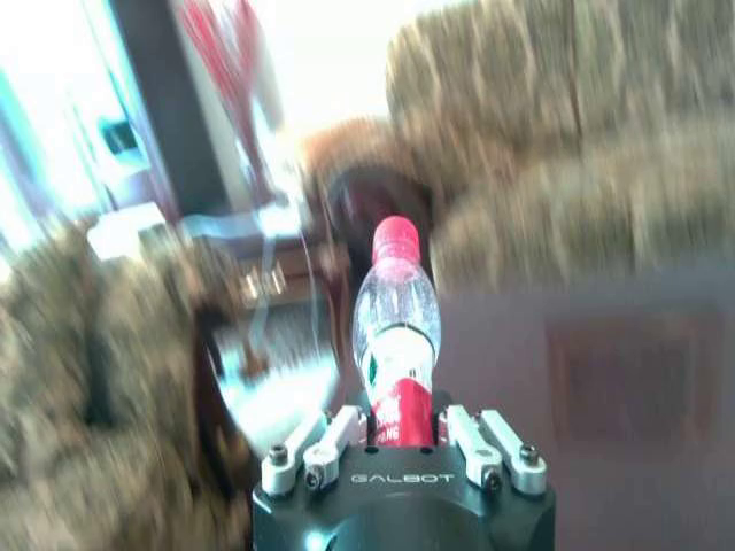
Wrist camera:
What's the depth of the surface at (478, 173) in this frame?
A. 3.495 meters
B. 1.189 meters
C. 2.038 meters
B. 1.189 meters
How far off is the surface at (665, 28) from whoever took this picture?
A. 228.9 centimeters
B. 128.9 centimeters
B. 128.9 centimeters
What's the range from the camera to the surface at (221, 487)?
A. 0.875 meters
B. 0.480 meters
A. 0.875 meters
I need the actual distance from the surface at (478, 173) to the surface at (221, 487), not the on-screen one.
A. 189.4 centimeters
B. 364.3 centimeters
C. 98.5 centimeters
C. 98.5 centimeters
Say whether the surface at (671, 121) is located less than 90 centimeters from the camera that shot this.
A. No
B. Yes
A. No
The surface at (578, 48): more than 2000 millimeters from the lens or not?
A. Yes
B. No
B. No
